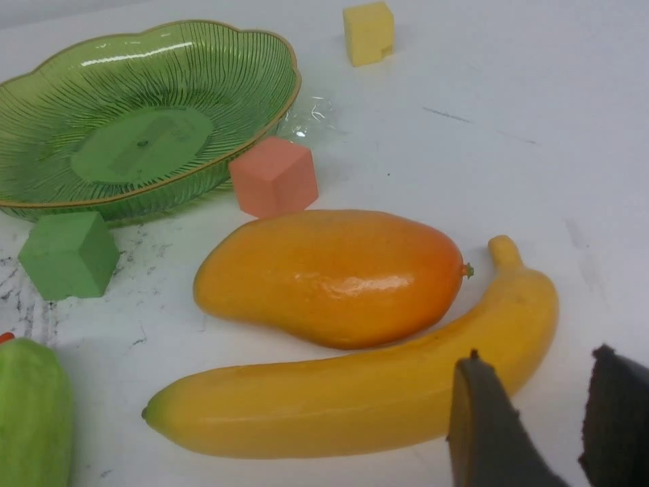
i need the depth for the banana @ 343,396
226 mm
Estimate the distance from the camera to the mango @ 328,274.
257 mm
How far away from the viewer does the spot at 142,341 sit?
309 mm
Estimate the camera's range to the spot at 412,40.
529 mm
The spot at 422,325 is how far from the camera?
262 mm
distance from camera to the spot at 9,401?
236 mm
